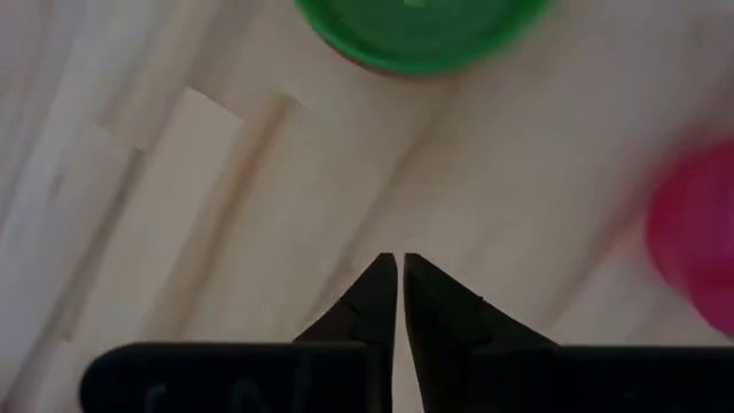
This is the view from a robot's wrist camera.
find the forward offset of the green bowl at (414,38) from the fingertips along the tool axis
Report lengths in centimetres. 8.8 cm.
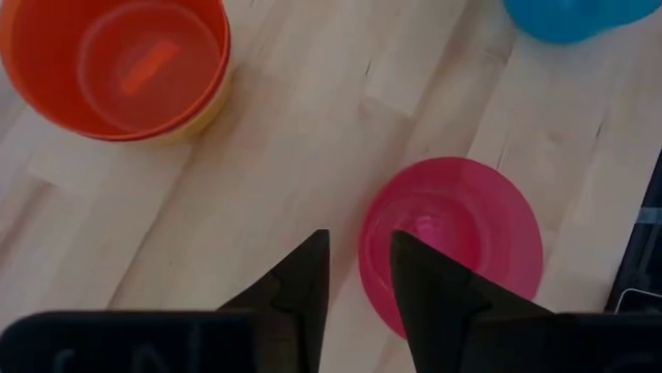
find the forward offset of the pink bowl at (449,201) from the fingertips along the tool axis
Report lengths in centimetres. 13.6 cm.
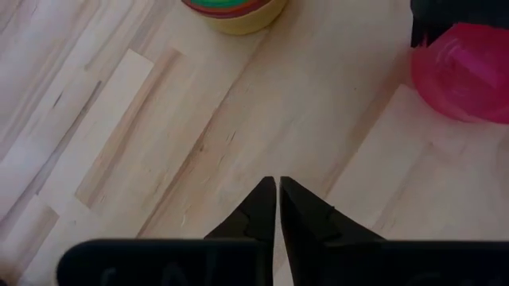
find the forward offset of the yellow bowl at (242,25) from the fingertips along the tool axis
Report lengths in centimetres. 18.1 cm.
